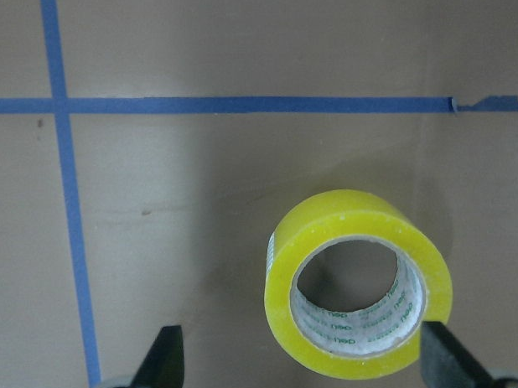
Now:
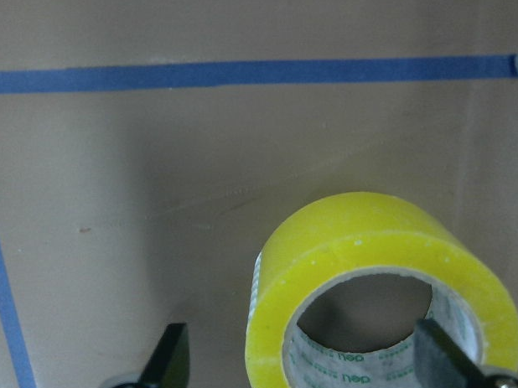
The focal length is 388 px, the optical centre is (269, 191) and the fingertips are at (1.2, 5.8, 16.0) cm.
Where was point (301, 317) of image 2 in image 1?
[303, 272]
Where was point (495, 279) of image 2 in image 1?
[432, 245]
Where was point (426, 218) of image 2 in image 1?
[389, 206]
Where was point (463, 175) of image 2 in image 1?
[418, 179]
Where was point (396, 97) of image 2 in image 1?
[371, 124]
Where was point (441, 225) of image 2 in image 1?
[399, 211]
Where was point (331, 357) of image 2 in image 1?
[323, 313]
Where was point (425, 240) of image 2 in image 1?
[386, 217]
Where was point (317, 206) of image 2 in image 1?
[315, 197]
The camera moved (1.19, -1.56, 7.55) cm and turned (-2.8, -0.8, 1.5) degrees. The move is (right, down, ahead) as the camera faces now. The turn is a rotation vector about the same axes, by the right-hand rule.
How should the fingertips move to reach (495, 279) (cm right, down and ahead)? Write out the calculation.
Same point in image 1: (432, 245)
Lens distortion: small
Corrected for the turn = (432, 245) rotated by (2.8, 0.8, -1.5) degrees = (439, 222)
Shift in y = 222 - 279 = -57 px
Pixels from centre = 222 - 191 = 31 px
Depth = (focal length * move down - pixels from centre * move ahead) / shift = (388 * (-1.56) - 31 * 7.55) / (-57) = (-605.28 - 234.05) / (-57) = -839.33 / (-57) = 14.7 cm
Right of the camera = (x - centre x) * depth / focal length = (495 - 269) * 14.7 / 388 = 8.6 cm
Down from the camera = (y - centre y) * depth / focal length = (279 - 191) * 14.7 / 388 = 3.3 cm
Offset = (right, down, depth) - fingertips = (8.6, 3.3, 14.7) - (1.2, 5.8, 16.0) = (7.4, -2.5, -1.3) cm
Between the fingers? no
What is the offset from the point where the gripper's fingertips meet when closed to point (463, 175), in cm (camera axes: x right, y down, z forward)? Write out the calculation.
Same point in image 1: (418, 179)
Lens distortion: small
Corrected for the turn = (418, 179) rotated by (2.8, 0.8, -1.5) degrees = (424, 156)
Shift in x = 424 - 463 = -39 px
Pixels from centre = 424 - 269 = 155 px
Depth = (focal length * move right - pixels from centre * move ahead) / shift = (388 * 1.19 - 155 * 7.55) / (-39) = (461.72 - 1170.25) / (-39) = -708.53 / (-39) = 18.2 cm
Right of the camera = (x - centre x) * depth / focal length = (463 - 269) * 18.2 / 388 = 9.1 cm
Down from the camera = (y - centre y) * depth / focal length = (175 - 191) * 18.2 / 388 = -0.8 cm
Offset = (right, down, depth) - fingertips = (9.1, -0.8, 18.2) - (1.2, 5.8, 16.0) = (7.9, -6.6, 2.2) cm
Between the fingers? no
